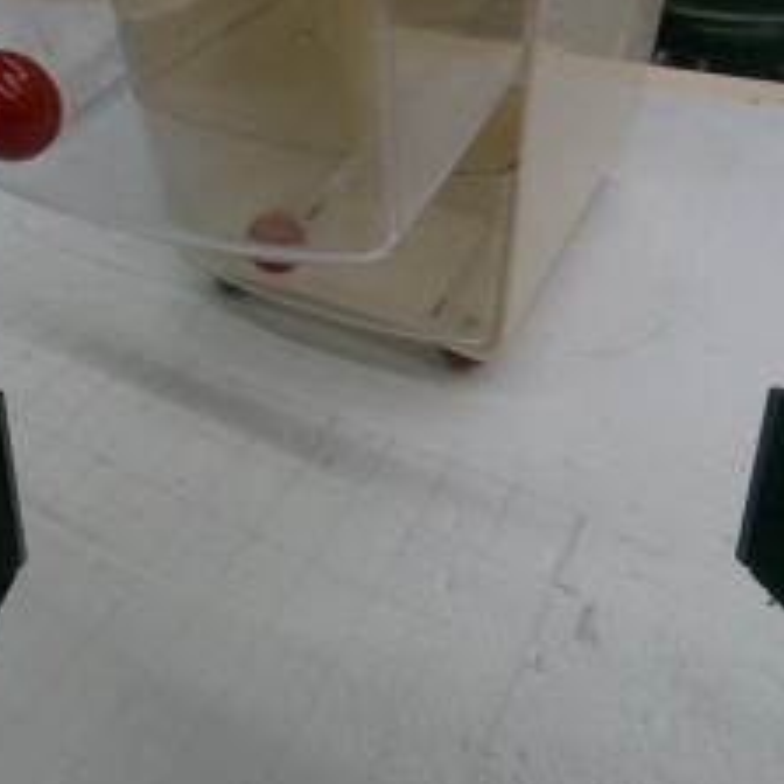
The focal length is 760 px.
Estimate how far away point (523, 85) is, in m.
0.170
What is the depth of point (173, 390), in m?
0.255
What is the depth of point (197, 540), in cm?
21.3
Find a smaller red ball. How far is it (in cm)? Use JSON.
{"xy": [5, 96], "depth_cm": 12.0}
